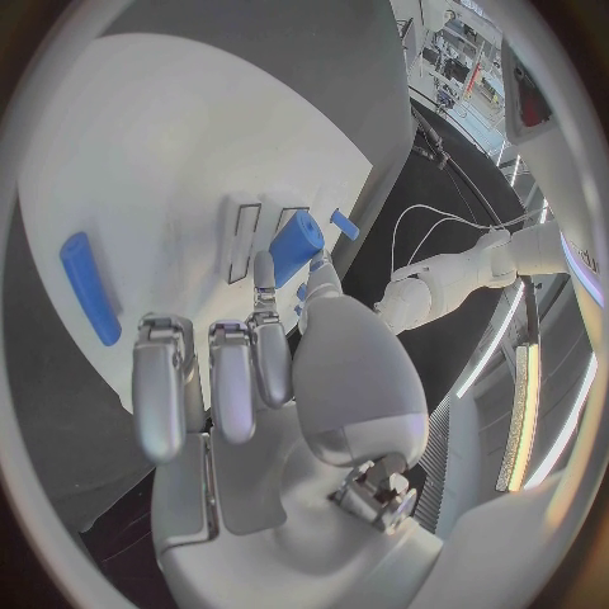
Report the depth value at point (x=311, y=112).
a) 159 millimetres
b) 103 millimetres
c) 246 millimetres
-> b) 103 millimetres
Please tell me the depth of point (x=165, y=164) as seen from the camera.
a) 98 millimetres
b) 170 millimetres
c) 33 millimetres
d) 56 millimetres
-> d) 56 millimetres
point (x=433, y=286) vs point (x=169, y=265), which is further away
a) point (x=169, y=265)
b) point (x=433, y=286)
-> b) point (x=433, y=286)
camera to point (x=358, y=206) longer than camera to point (x=227, y=197)?
a) Yes
b) No
-> a) Yes
What's the distance to point (x=197, y=201) from the camera position?
a) 174 millimetres
b) 82 millimetres
-> b) 82 millimetres
